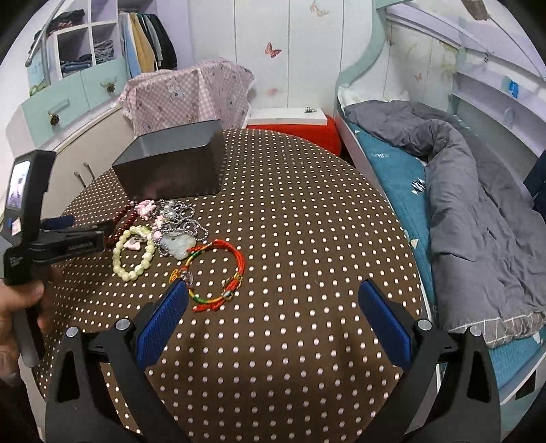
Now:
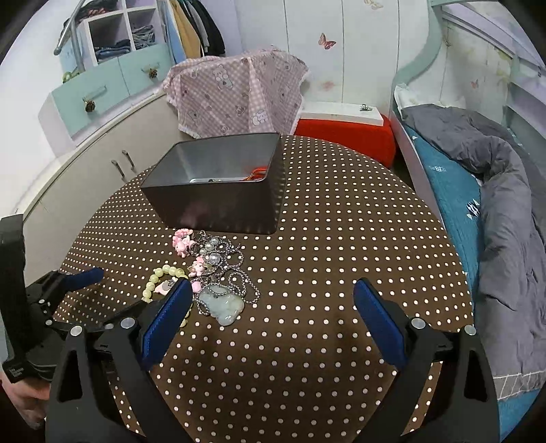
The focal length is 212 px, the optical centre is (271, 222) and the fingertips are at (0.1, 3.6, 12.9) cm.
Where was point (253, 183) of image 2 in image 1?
[196, 148]
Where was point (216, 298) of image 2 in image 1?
[174, 239]
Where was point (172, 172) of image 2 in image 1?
[133, 154]
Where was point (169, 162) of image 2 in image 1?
[132, 149]
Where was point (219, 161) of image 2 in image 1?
[171, 143]
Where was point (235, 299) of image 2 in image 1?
[189, 237]
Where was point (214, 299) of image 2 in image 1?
[172, 241]
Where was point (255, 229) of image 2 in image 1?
[203, 191]
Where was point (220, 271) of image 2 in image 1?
[176, 222]
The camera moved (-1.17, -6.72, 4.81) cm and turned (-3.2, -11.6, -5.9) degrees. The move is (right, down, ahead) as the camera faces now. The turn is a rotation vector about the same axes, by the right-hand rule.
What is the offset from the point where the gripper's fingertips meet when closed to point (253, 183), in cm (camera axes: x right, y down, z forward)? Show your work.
Match in image 1: (196, 148)
Lens distortion: too large to triangulate
Estimated depth ~ 16.8 cm
Right of the camera = (x - centre x) * depth / focal length = (253 - 271) * 16.8 / 212 = -1.4 cm
Down from the camera = (y - centre y) * depth / focal length = (183 - 222) * 16.8 / 212 = -3.1 cm
Offset = (right, down, depth) - fingertips = (-1.4, -3.1, 16.8) - (0.1, 3.6, 12.9) = (-1.5, -6.7, 3.9) cm
Would the fingertips close on that exact spot? no
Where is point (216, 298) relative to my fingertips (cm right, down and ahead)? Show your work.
Match in image 1: (174, 239)
Lens distortion: small
Without the rotation = (174, 239) rotated by (3.2, 11.6, 5.9) degrees = (222, 219)
Shift in y = 219 - 298 = -79 px
Pixels from centre = 219 - 222 = -3 px
Depth = (focal length * move down - pixels from centre * move ahead) / shift = (212 * (-6.72) - (-3) * 4.81) / (-79) = (-1424.64 - (-14.43)) / (-79) = -1410.21 / (-79) = 17.9 cm
Right of the camera ~ -5.0 cm
Down from the camera ~ 6.9 cm
Offset = (right, down, depth) - fingertips = (-5.0, 6.9, 17.9) - (0.1, 3.6, 12.9) = (-5.1, 3.3, 5.0) cm
Would the fingertips close on that exact spot? no
